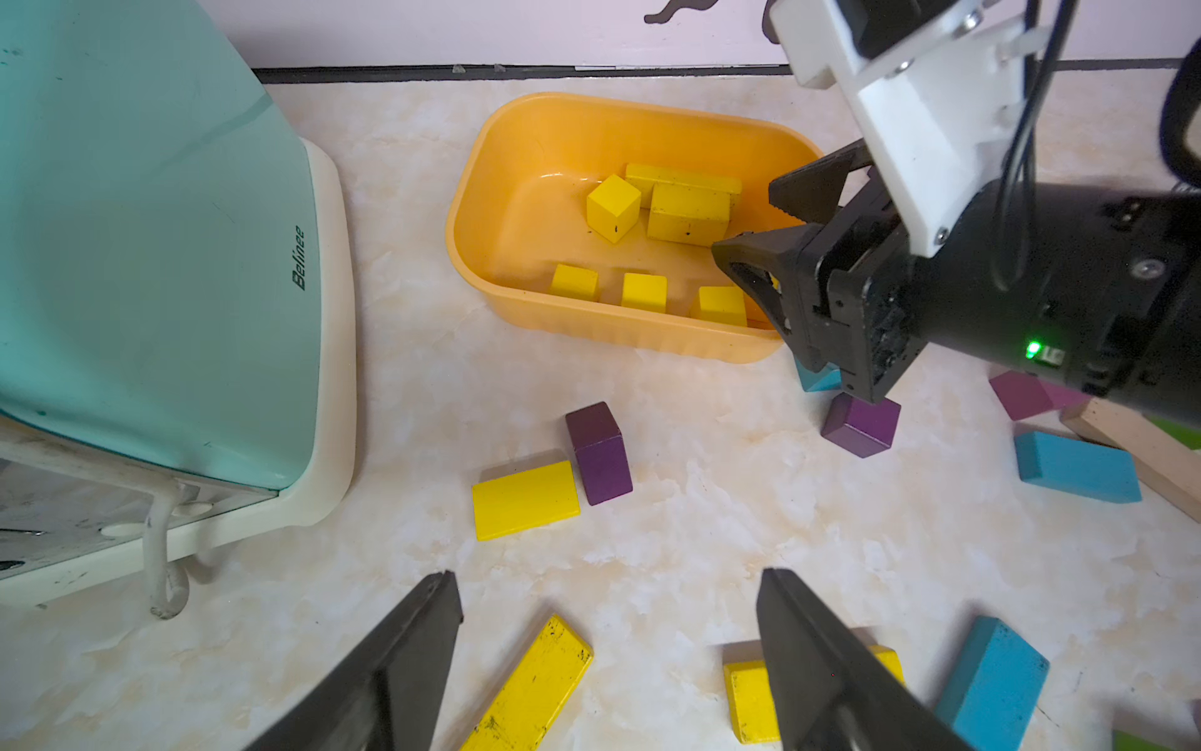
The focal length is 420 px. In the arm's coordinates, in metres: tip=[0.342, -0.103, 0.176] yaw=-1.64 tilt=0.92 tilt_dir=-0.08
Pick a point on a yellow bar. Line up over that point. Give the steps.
Yellow bar: at (527, 705)
Where the gripper would land: (601, 583)
Gap right in the image ≈ -0.037 m
Gap up in the image ≈ -0.051 m
Image right, in the arm's axes = (cos(yaw), sin(yaw)) = (cos(-1.64), sin(-1.64)) = (-0.069, -0.998)
Image up, in the arm's axes = (-sin(yaw), cos(yaw)) = (0.998, -0.069)
Move = gap right · image right + gap up · image up = -0.037 · (-0.069, -0.998) + (-0.051) · (0.998, -0.069) = (-0.048, 0.040) m
Target = tip + move = (0.342, -0.103) + (-0.048, 0.040) = (0.294, -0.063) m
Distance to move = √((-0.048)² + 0.040²) = 0.062 m
Lined up already (within 0.02 m)? 0.062 ≥ 0.02, so no
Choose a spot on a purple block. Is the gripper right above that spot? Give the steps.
Purple block: at (598, 444)
Where the gripper would land: (601, 583)
Gap right in the image ≈ -0.002 m
Gap up in the image ≈ 0.069 m
Image right, in the arm's axes = (cos(yaw), sin(yaw)) = (cos(-1.64), sin(-1.64)) = (-0.069, -0.998)
Image up, in the arm's axes = (-sin(yaw), cos(yaw)) = (0.998, -0.069)
Move = gap right · image right + gap up · image up = -0.002 · (-0.069, -0.998) + 0.069 · (0.998, -0.069) = (0.069, -0.003) m
Target = tip + move = (0.342, -0.103) + (0.069, -0.003) = (0.411, -0.106) m
Distance to move = √(0.069² + (-0.003)²) = 0.069 m
Lined up (within 0.02 m)? 0.069 ≥ 0.02, so no
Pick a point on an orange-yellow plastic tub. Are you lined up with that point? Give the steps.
Orange-yellow plastic tub: at (552, 142)
Where the gripper would land: (601, 583)
Gap right in the image ≈ -0.039 m
Gap up in the image ≈ 0.291 m
Image right, in the arm's axes = (cos(yaw), sin(yaw)) = (cos(-1.64), sin(-1.64)) = (-0.069, -0.998)
Image up, in the arm's axes = (-sin(yaw), cos(yaw)) = (0.998, -0.069)
Move = gap right · image right + gap up · image up = -0.039 · (-0.069, -0.998) + 0.291 · (0.998, -0.069) = (0.293, 0.019) m
Target = tip + move = (0.342, -0.103) + (0.293, 0.019) = (0.635, -0.084) m
Distance to move = √(0.293² + 0.019²) = 0.294 m
Lined up (within 0.02 m)? 0.294 ≥ 0.02, so no
